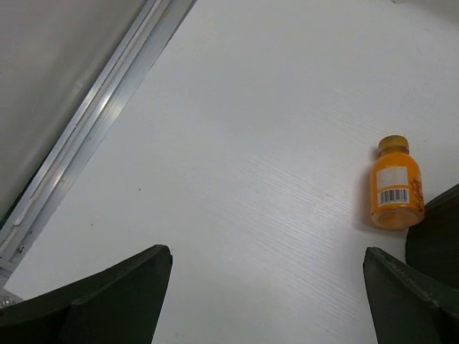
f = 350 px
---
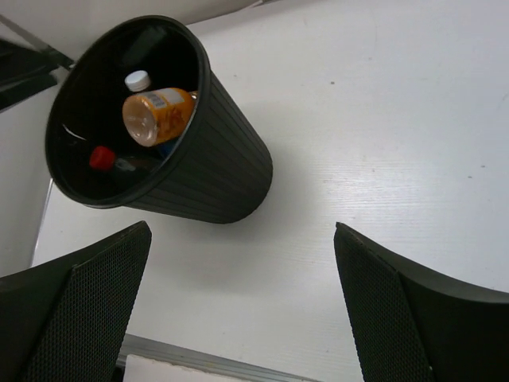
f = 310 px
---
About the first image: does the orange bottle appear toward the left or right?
right
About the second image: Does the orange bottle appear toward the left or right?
left
